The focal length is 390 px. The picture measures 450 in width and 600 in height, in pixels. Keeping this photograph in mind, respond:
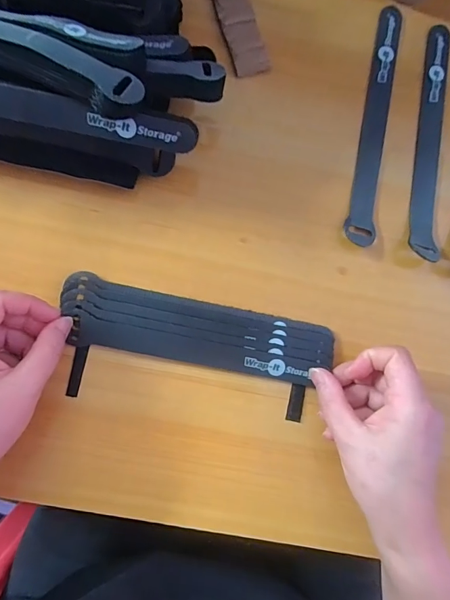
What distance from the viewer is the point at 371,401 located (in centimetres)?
28.4

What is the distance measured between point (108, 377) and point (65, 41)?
220 millimetres

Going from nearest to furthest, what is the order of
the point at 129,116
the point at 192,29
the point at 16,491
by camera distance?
the point at 129,116 → the point at 16,491 → the point at 192,29

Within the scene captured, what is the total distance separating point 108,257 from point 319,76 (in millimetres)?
232

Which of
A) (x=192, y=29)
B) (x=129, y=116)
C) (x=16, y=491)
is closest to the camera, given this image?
(x=129, y=116)

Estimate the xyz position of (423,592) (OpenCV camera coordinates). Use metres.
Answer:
(0.117, 0.172, 0.229)

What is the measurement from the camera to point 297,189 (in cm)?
31.2

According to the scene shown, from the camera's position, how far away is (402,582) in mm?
237

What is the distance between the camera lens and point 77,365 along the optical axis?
285 millimetres

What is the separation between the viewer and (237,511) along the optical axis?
28.8cm

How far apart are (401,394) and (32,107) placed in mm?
295

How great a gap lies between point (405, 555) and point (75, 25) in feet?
1.264

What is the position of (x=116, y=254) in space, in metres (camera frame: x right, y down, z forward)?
(-0.082, -0.034, 0.295)

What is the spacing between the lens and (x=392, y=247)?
315 mm

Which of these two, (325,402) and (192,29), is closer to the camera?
(325,402)

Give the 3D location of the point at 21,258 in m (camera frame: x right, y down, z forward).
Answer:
(-0.151, -0.031, 0.292)

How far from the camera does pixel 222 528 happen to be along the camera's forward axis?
11.30 inches

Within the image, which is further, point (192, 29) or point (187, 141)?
point (192, 29)

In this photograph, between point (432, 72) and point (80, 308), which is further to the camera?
point (432, 72)

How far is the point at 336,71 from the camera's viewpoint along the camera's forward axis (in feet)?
1.092

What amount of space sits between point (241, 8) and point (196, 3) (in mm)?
37

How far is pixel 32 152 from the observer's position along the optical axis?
0.936 feet

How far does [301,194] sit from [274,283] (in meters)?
0.075
